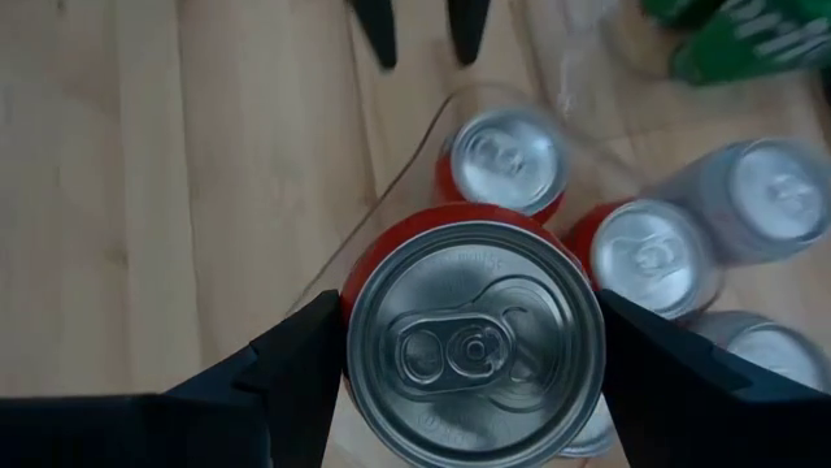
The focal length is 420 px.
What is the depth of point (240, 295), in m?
0.304
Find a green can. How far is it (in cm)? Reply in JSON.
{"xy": [766, 37], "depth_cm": 26.3}
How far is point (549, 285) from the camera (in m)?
0.086
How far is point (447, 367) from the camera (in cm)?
8.5
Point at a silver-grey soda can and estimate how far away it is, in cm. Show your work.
Location: (755, 190)
Edges: (735, 143), (748, 263)
Apparent span = sqrt((748 - 735)^2 + (263 - 143)^2) = 121 px
Actual span: about 6.2 cm
Depth = focal length * actual span / apparent span = 420 * 6.2 / 121 = 21.5 cm
